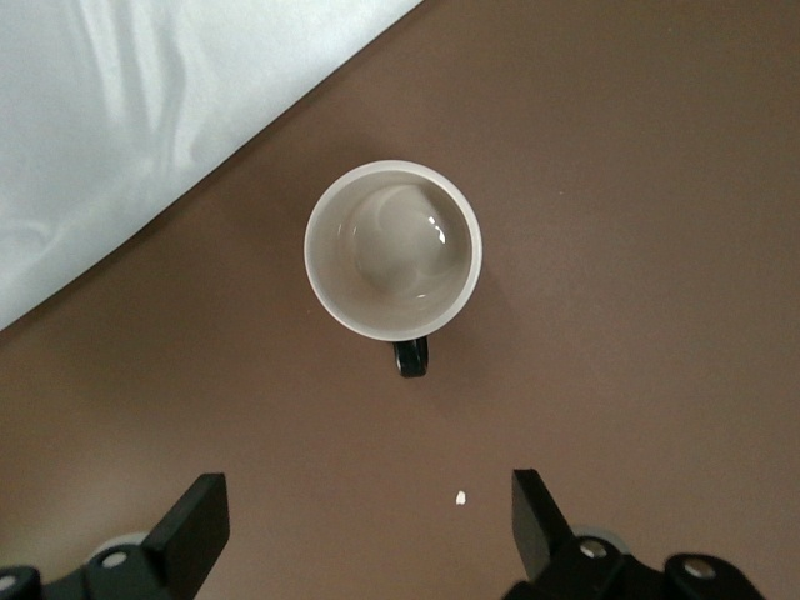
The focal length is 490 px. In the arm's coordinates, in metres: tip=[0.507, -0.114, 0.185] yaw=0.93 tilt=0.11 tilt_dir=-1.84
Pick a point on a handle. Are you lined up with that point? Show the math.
Handle: at (409, 353)
Spot straight below the gripper: (409, 354)
Gap right in the image ≈ 0.000 m
Gap up in the image ≈ 0.001 m
Image right, in the arm's axes = (cos(yaw), sin(yaw)) = (cos(0.93), sin(0.93)) = (0.598, 0.802)
Image up, in the arm's axes = (-sin(yaw), cos(yaw)) = (-0.802, 0.598)
Move = gap right * image right + gap up * image up = 0.000 * (0.598, 0.802) + 0.001 * (-0.802, 0.598) = (-0.001, 0.001) m
Target = tip + move = (0.507, -0.114) + (-0.001, 0.001) = (0.506, -0.113) m
Distance to move = sqrt((-0.001)^2 + 0.001^2) = 0.001 m
Lined up (within 0.02 m)? 0.001 < 0.02, so yes
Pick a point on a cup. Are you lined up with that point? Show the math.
Cup: at (393, 253)
Spot straight below the gripper: (409, 354)
Gap right in the image ≈ -0.013 m
Gap up in the image ≈ 0.065 m
Image right, in the arm's axes = (cos(yaw), sin(yaw)) = (cos(0.93), sin(0.93)) = (0.598, 0.802)
Image up, in the arm's axes = (-sin(yaw), cos(yaw)) = (-0.802, 0.598)
Move = gap right * image right + gap up * image up = -0.013 * (0.598, 0.802) + 0.065 * (-0.802, 0.598) = (-0.060, 0.028) m
Target = tip + move = (0.507, -0.114) + (-0.060, 0.028) = (0.447, -0.086) m
Distance to move = sqrt((-0.060)^2 + 0.028^2) = 0.066 m
Lined up (within 0.02 m)? 0.066 >= 0.02, so no
